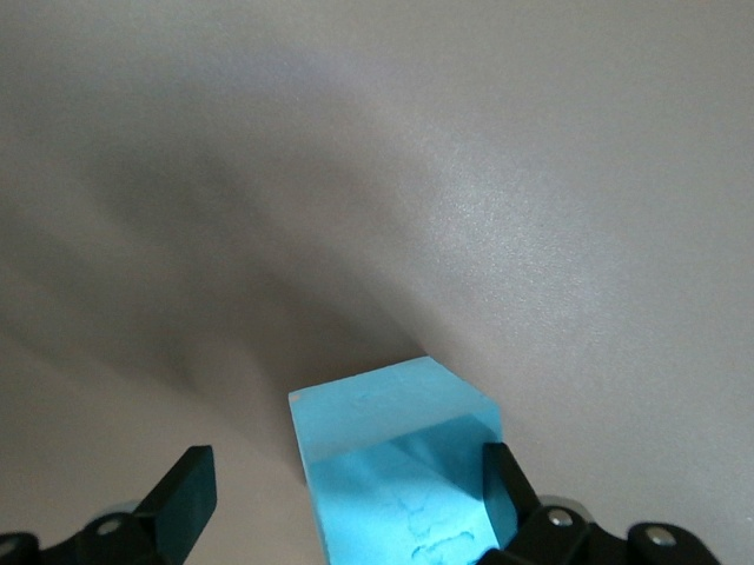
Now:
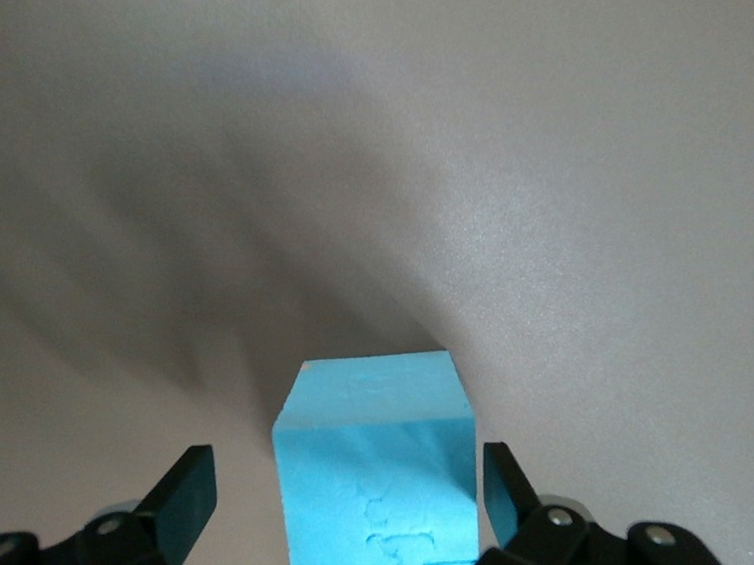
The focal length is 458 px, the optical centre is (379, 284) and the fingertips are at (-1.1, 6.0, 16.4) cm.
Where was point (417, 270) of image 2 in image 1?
[408, 275]
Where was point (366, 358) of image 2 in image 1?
[353, 377]
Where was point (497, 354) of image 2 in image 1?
[491, 355]
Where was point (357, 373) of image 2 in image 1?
[354, 393]
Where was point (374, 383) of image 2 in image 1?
[378, 398]
